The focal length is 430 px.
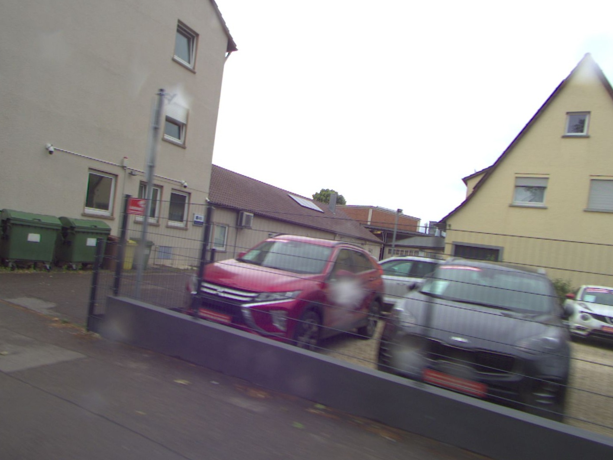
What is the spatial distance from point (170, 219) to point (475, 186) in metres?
16.1

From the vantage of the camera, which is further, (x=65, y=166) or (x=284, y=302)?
(x=65, y=166)

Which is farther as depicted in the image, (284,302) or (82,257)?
(82,257)

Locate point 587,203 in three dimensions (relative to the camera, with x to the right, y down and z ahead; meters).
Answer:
(11.00, -0.99, 18.03)

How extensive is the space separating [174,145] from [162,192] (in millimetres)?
1771

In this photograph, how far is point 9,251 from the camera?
1003cm

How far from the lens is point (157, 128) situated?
5.98 meters

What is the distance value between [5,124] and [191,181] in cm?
718

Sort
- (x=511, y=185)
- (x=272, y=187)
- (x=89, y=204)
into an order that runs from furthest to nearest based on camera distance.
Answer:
(x=272, y=187), (x=511, y=185), (x=89, y=204)

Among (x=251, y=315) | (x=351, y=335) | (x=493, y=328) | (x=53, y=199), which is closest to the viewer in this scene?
(x=493, y=328)

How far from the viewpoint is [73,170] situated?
12.4m

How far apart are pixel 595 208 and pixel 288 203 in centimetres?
1948

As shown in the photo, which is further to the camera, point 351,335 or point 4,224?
point 4,224

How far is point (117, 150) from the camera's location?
1376 cm

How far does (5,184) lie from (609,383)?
1382cm

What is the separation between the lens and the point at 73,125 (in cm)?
1229

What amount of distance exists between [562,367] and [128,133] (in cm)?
1386

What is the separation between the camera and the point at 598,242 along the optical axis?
17695 mm

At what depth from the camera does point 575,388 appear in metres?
6.51

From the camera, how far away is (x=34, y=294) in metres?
7.69

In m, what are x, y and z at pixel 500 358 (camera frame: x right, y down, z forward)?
(1.71, 1.10, 3.90)

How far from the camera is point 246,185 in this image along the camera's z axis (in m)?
29.2

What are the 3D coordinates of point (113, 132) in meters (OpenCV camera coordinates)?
(-6.27, -3.04, 13.55)
